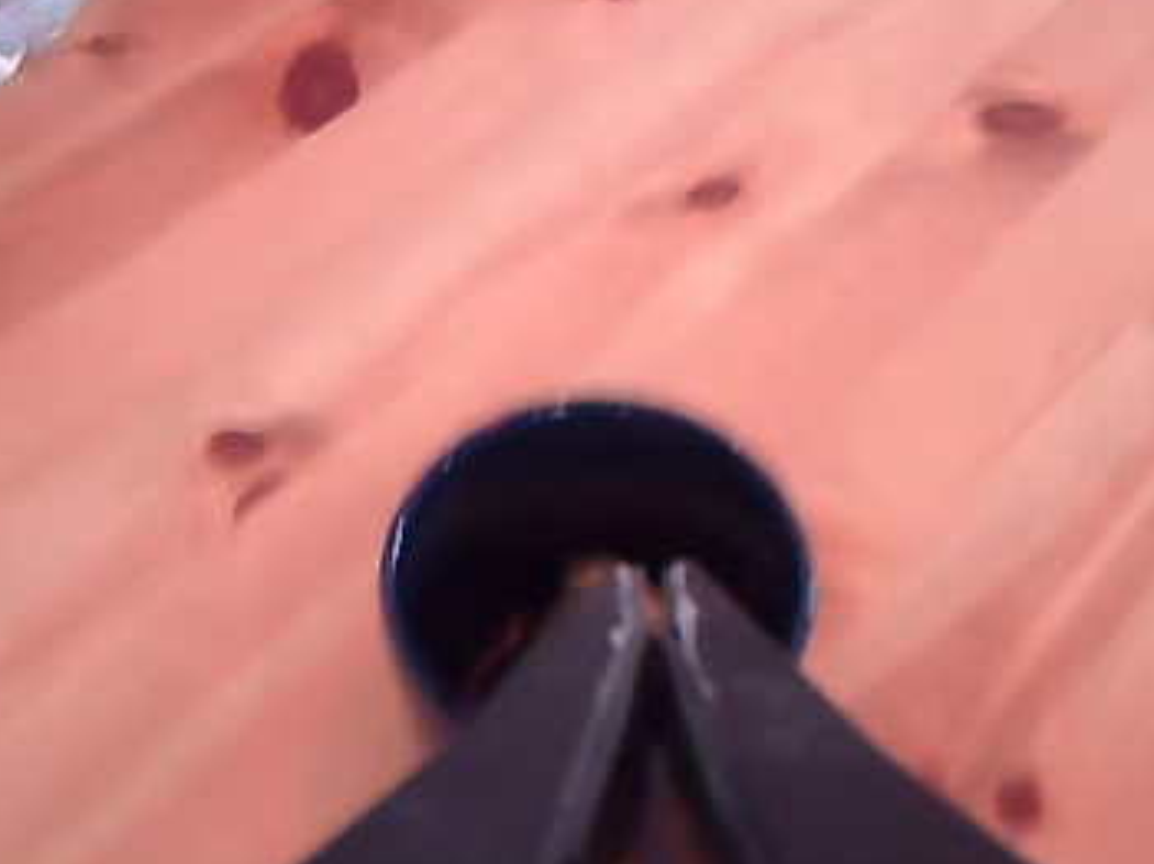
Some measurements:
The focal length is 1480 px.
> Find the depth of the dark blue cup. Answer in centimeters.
About 32.8 cm
